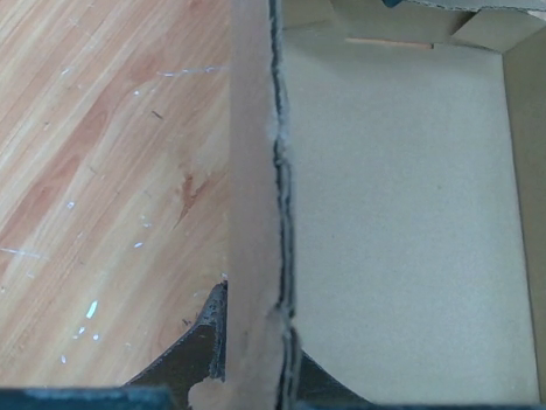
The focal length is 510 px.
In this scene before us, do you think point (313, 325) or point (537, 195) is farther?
point (537, 195)

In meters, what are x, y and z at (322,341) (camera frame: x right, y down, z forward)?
(0.022, 0.062, 0.226)

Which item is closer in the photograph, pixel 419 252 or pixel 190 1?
pixel 419 252

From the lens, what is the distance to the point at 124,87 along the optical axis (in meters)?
0.269

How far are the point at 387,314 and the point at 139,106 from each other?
0.538 feet

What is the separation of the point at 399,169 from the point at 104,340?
0.548 feet

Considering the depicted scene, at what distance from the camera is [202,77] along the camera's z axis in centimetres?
27.4

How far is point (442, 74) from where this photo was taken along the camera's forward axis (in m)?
0.277

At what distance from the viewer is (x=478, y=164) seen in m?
0.267

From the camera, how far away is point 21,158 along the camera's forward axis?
0.253 metres

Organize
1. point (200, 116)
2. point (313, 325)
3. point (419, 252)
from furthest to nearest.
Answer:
point (200, 116), point (419, 252), point (313, 325)

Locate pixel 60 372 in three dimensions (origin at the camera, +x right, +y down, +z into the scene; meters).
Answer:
(-0.100, 0.078, 0.227)

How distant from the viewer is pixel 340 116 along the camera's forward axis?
10.27 inches

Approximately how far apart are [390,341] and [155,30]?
0.203 metres

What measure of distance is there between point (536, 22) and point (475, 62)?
3.2 cm

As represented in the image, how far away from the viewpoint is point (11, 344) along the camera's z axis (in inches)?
8.97

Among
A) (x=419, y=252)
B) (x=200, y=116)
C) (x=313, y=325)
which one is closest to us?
(x=313, y=325)

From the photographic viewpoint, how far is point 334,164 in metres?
0.253

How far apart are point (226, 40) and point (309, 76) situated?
0.173 feet

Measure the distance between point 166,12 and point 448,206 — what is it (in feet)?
0.604

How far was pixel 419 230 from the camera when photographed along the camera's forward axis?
250 millimetres

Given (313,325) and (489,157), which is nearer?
(313,325)

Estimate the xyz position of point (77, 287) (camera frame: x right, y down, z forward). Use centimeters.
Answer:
(-9.5, 4.0, 23.8)
